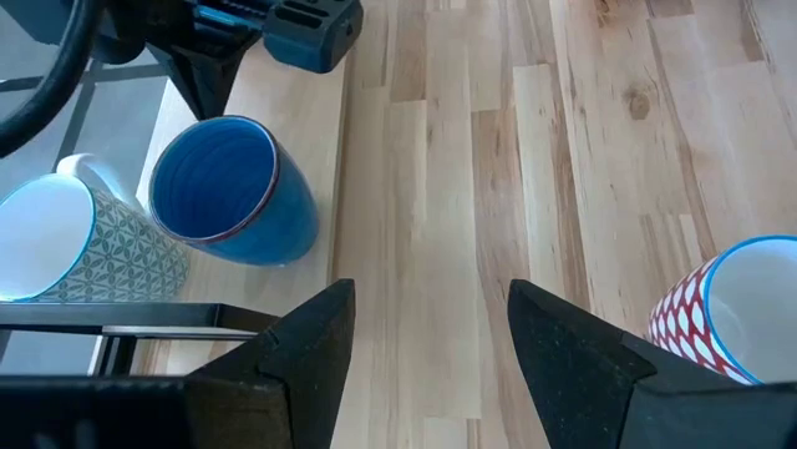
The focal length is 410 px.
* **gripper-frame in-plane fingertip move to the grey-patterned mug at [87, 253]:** left: 7.9 inches, then down: 1.6 inches
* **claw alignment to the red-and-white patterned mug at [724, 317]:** right: 8.9 inches, then down: 4.1 inches
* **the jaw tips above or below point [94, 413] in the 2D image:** above
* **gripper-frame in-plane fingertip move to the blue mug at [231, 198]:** left: 5.1 inches, then down: 0.8 inches
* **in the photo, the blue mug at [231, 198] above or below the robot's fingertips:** above
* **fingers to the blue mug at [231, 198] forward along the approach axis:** 6.9 inches
